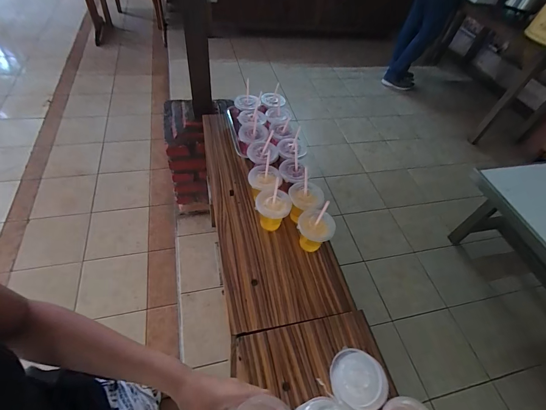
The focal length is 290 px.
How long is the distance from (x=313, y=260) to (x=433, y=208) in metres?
1.209

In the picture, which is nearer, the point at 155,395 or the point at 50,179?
the point at 155,395

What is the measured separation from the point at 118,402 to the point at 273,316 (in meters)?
0.317

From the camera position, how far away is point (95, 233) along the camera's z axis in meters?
1.422

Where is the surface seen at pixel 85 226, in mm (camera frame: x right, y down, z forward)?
(-937, 109, 1439)

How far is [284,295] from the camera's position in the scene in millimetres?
681

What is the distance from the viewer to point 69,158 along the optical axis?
1.673 metres

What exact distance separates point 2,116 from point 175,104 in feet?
4.936

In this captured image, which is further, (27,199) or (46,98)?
(46,98)

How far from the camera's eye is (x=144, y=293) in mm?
1306

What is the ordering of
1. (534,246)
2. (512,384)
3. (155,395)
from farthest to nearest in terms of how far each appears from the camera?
(534,246) → (512,384) → (155,395)

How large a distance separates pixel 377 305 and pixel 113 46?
2.625 meters

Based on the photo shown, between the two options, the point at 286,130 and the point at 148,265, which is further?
the point at 148,265

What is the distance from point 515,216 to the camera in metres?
1.454

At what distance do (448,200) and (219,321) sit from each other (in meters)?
1.389

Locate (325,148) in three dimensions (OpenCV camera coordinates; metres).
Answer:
(0.350, -0.375, 1.918)

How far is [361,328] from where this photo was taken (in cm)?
65.1

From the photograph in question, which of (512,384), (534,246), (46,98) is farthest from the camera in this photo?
(46,98)

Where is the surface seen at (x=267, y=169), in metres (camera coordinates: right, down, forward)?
(-0.016, -0.098, 0.791)

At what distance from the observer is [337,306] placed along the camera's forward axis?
26.66 inches

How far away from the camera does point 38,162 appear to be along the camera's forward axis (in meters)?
1.619

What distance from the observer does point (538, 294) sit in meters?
1.420

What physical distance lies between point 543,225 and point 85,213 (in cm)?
247.2
